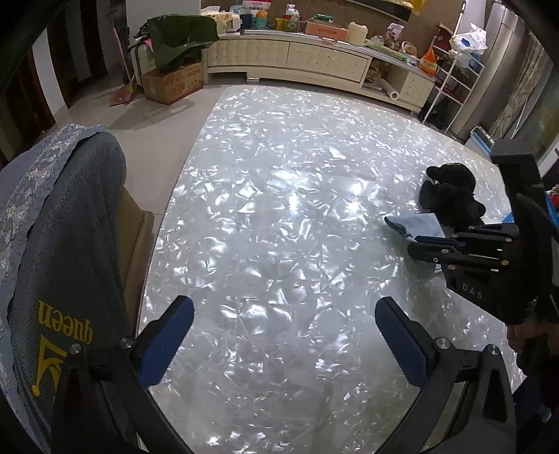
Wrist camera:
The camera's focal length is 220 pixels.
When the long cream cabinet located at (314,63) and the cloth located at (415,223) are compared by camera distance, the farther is the long cream cabinet.
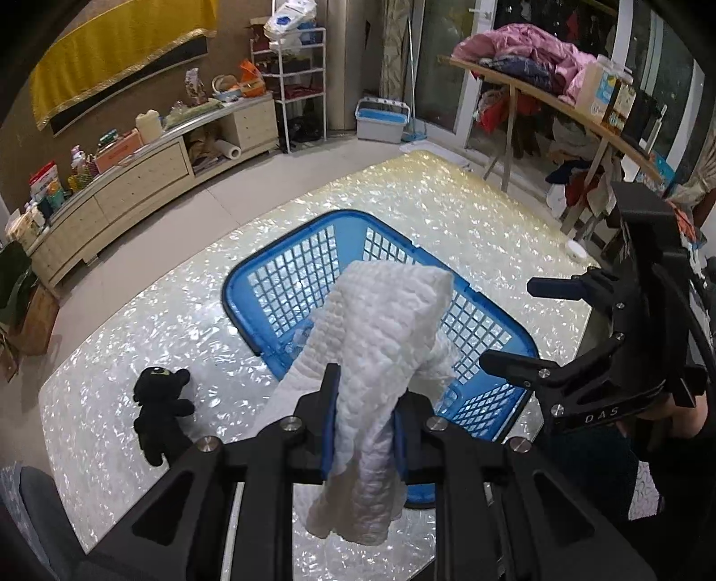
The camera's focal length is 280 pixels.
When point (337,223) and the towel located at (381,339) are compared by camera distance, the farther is point (337,223).
